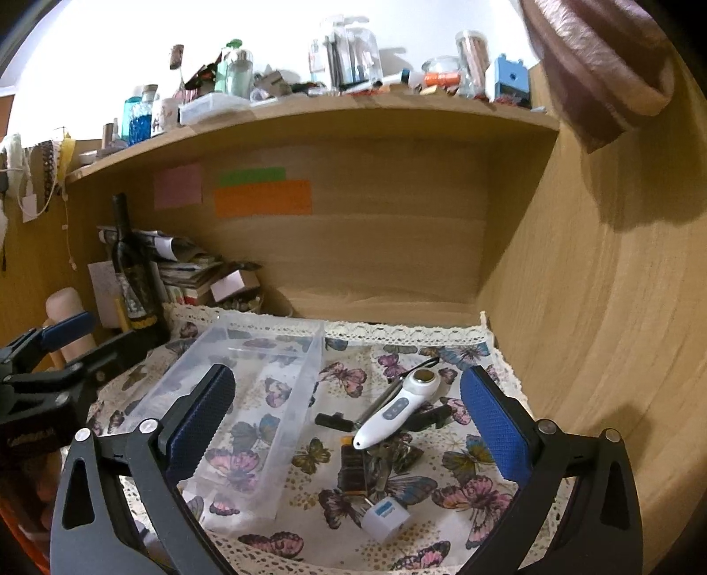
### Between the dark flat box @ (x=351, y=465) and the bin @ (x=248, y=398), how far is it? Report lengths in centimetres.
Around 16.6 cm

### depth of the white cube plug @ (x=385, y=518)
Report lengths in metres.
Around 0.155 m

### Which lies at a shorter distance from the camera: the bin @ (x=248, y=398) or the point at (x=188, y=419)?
The point at (x=188, y=419)

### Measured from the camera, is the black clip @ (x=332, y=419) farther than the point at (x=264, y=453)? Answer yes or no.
Yes

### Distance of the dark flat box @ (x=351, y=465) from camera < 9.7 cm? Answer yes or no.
No

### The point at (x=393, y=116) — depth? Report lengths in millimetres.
Around 240 mm

